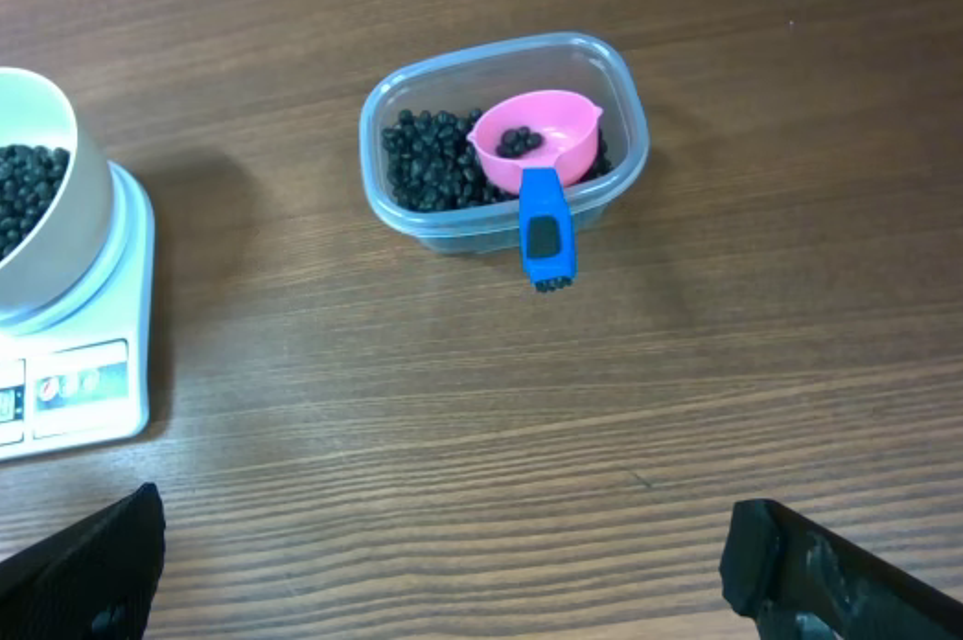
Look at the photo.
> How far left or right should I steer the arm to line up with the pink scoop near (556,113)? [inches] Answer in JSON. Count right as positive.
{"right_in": 2.4}
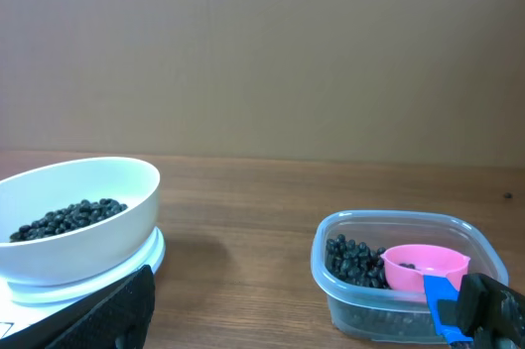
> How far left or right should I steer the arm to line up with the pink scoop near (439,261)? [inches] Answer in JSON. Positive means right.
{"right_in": 4.9}
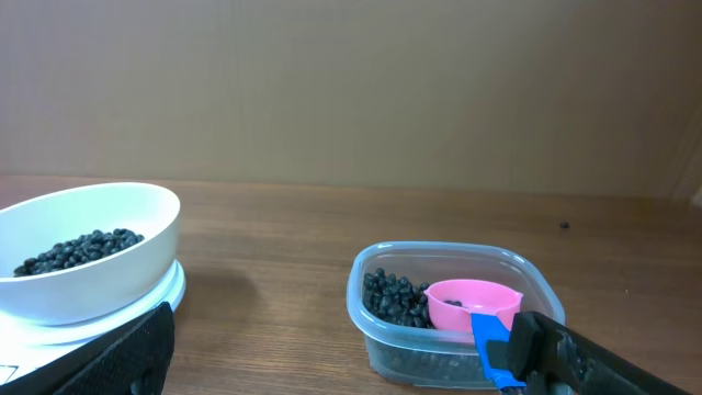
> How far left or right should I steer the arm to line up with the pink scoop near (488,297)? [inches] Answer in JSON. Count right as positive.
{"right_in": 4.9}
